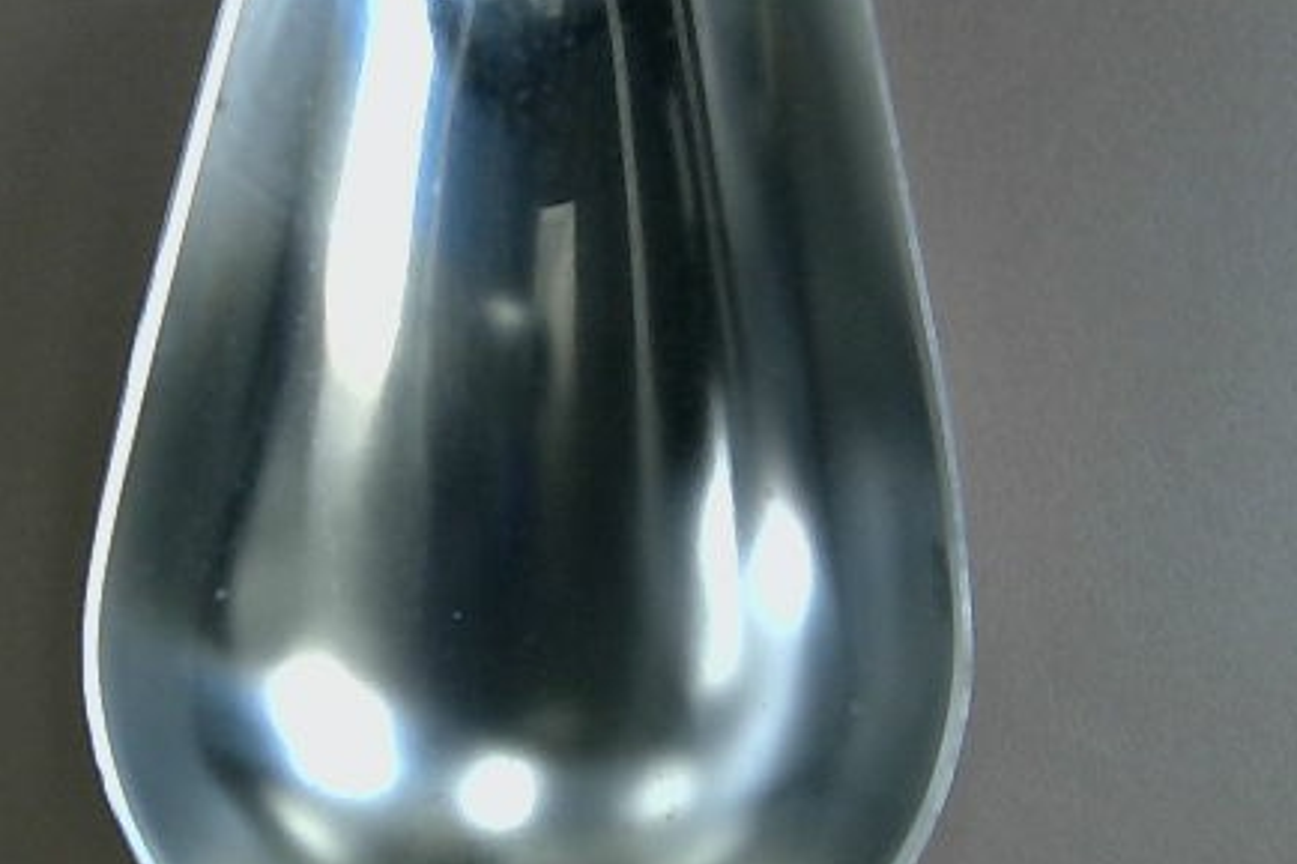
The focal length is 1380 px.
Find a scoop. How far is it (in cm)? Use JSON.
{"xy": [527, 587], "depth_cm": 17.0}
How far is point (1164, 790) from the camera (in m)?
0.189
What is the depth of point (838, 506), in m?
0.160
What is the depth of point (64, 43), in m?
0.189
